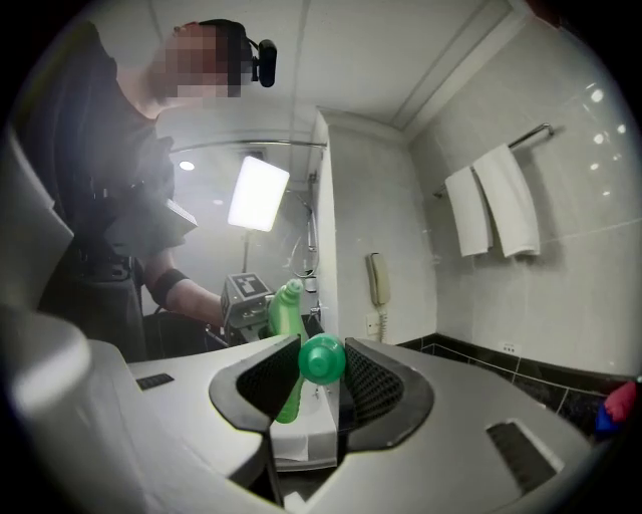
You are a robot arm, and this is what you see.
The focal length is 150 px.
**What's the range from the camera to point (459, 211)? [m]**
0.487 m

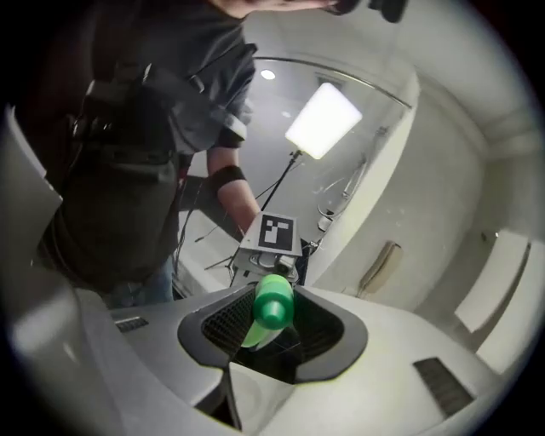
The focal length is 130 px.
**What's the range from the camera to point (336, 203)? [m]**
0.961 m

